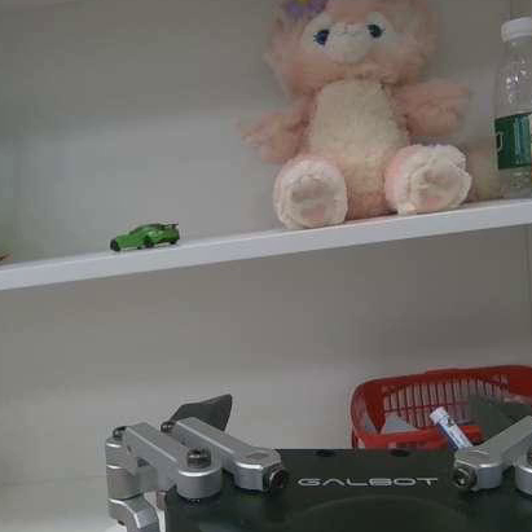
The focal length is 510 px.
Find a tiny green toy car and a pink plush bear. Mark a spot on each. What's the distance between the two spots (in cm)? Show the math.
Tiny green toy car: at (146, 236), depth ~ 52.7 cm
Pink plush bear: at (347, 53), depth ~ 53.3 cm
Offset across the image ~ 28.4 cm
Depth offset = 53.3 - 52.7 = 0.6 cm
Total distance = sqrt(offset across the image**2 + depth offset**2) = sqrt(28.4**2 + 0.6**2) = 28.4 cm
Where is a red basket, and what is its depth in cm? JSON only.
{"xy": [410, 398], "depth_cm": 71.5}
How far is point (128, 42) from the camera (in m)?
0.67
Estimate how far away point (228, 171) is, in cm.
68.7
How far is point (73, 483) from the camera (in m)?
0.77
